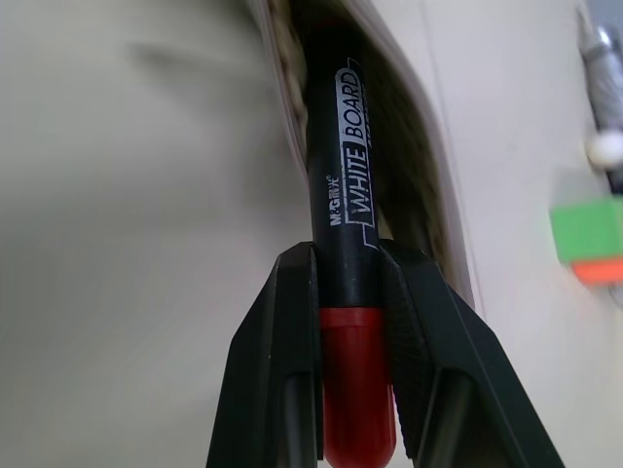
camera depth of pixel (x=439, y=339): 6.2 cm.
nearest to cam (pixel (x=320, y=279)|pixel (x=230, y=357)): Pixel (x=230, y=357).
depth at pixel (x=426, y=298): 6.9 cm.
more distant of pixel (x=348, y=249) / pixel (x=522, y=404): Pixel (x=348, y=249).
camera depth of pixel (x=606, y=109): 47.2 cm.
3D dist pixel (x=522, y=404) to pixel (x=439, y=339): 1.4 cm.
